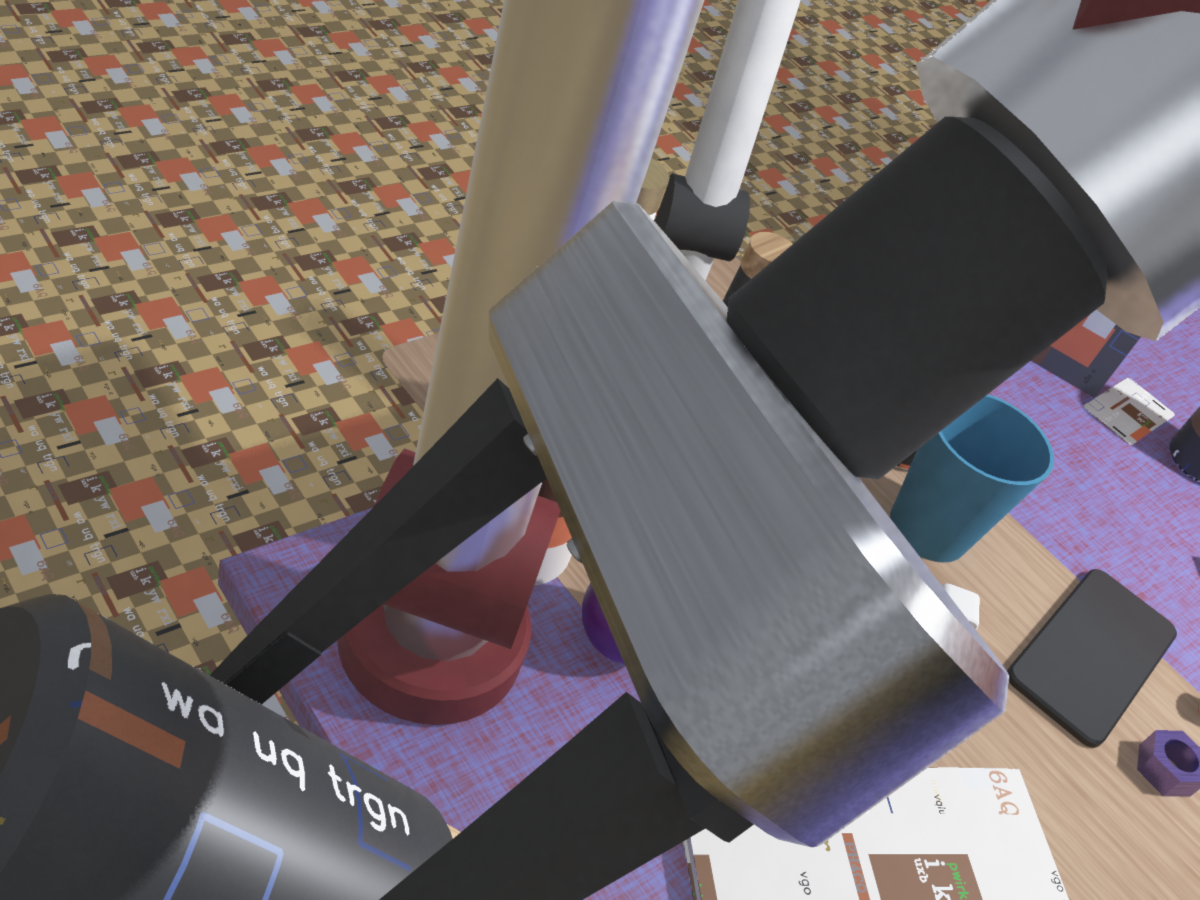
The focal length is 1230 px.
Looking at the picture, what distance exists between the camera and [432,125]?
2258 millimetres

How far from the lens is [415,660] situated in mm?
703

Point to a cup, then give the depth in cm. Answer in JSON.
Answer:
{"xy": [962, 493], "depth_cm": 85.6}

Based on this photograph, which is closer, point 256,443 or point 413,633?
point 413,633

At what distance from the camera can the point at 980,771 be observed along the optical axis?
781 millimetres

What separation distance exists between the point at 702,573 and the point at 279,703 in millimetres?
1286

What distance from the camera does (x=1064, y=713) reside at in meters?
0.84

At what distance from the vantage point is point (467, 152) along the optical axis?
222.8 centimetres

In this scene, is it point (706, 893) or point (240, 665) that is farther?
point (706, 893)

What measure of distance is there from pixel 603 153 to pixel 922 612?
294 mm

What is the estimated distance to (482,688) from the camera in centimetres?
70.4

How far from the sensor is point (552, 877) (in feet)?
0.66

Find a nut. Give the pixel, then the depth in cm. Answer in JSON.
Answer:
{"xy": [1163, 769], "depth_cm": 81.5}

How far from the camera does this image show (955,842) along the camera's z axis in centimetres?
74.0

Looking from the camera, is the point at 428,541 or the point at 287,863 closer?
the point at 287,863

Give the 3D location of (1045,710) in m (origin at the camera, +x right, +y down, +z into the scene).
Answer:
(0.305, 0.179, 0.842)

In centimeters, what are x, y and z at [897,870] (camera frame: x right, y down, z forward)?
(17.4, 24.5, 71.7)

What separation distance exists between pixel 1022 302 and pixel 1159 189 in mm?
27

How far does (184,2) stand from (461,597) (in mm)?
2042
